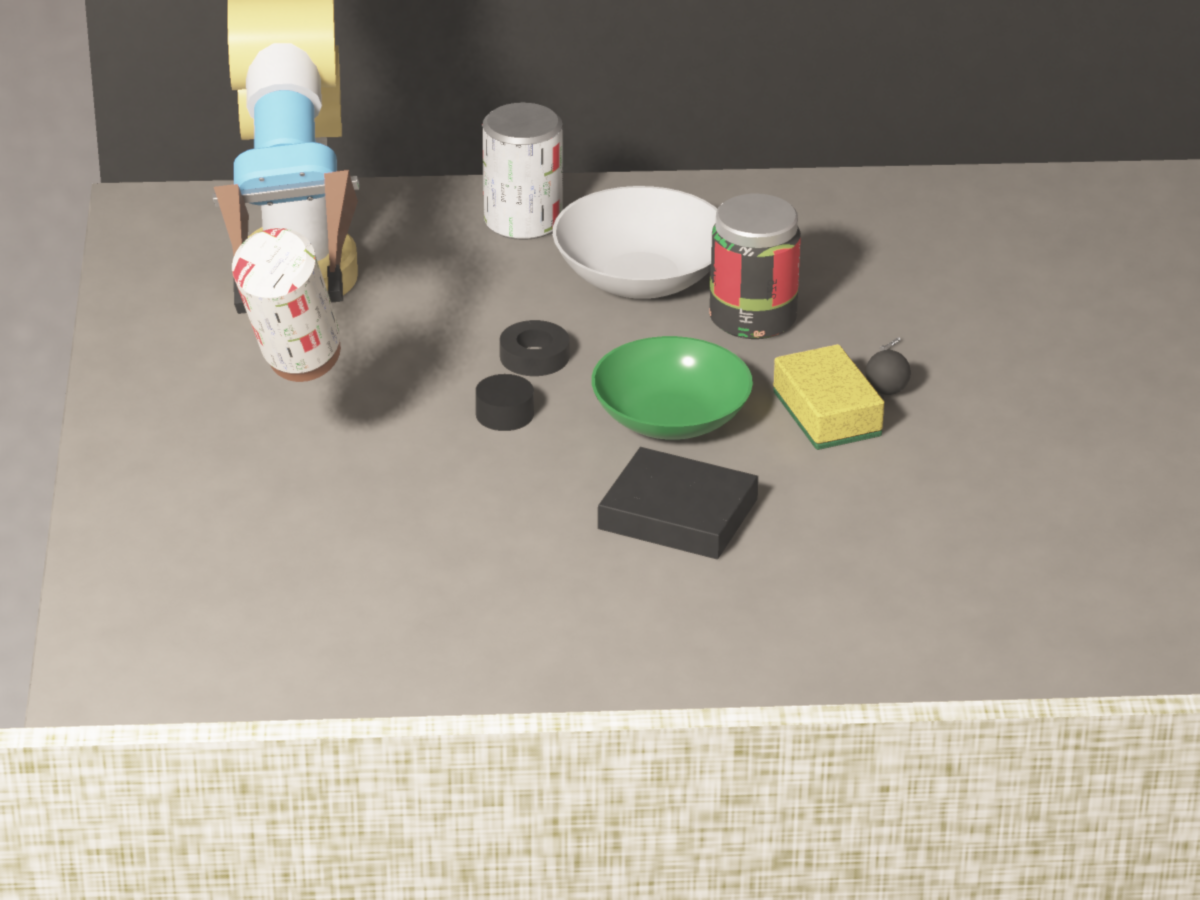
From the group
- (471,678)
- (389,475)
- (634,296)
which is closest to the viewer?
(471,678)

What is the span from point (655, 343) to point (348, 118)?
59.9 centimetres

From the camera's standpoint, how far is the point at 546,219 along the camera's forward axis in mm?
3295

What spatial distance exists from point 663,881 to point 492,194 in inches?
38.58

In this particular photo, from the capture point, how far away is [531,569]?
288.7 centimetres

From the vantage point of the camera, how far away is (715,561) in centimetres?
289.7

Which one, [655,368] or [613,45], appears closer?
[655,368]

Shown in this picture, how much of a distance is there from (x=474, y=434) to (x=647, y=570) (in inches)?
9.56

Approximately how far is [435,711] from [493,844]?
29.7 centimetres

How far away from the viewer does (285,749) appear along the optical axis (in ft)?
7.856

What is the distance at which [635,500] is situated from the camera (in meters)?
2.923

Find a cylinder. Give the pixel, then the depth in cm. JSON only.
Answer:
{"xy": [504, 402], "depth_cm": 303.9}

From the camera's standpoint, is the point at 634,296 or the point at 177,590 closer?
the point at 177,590

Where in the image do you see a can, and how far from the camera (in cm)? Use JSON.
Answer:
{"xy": [522, 170], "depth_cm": 325.6}

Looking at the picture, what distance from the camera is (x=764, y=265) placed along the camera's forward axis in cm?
311.6

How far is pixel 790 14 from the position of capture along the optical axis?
3.516 meters

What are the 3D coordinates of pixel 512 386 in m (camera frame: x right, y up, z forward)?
(-0.076, 0.055, 3.059)

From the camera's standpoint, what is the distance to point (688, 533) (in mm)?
2895

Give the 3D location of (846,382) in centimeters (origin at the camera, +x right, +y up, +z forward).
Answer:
(21.3, 5.8, 304.7)
